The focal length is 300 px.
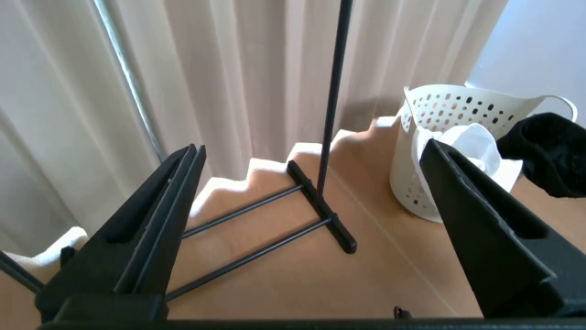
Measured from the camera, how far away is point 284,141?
1070 mm

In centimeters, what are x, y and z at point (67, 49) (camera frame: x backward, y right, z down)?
(-59.4, -44.4, -22.9)

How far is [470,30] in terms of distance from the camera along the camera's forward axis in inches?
47.98

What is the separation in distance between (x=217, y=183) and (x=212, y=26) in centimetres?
57.2

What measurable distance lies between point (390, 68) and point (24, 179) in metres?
1.166

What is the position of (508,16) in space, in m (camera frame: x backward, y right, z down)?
(-1.184, 0.872, -0.593)

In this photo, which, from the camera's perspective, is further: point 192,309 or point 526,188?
point 526,188

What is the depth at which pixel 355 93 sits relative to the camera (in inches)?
44.90

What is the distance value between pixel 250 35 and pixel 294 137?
453 millimetres

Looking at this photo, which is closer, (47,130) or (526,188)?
(47,130)

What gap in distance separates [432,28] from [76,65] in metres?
1.117

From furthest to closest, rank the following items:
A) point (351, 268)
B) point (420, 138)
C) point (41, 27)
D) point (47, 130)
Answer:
point (351, 268), point (420, 138), point (47, 130), point (41, 27)

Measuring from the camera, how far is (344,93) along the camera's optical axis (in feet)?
3.665

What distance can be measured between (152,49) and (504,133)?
107.3 centimetres

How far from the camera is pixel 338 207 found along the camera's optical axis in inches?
41.19

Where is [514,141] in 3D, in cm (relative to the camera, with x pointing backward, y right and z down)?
(-76.4, 57.6, -6.0)

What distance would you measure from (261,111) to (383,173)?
0.529m

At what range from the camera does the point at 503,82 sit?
1287mm

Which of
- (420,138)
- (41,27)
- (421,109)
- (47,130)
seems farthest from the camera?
(421,109)

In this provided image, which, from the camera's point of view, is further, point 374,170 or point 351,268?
point 374,170

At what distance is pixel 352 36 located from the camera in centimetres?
93.3

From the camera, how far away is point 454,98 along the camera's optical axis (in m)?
1.031

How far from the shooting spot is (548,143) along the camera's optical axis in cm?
77.5
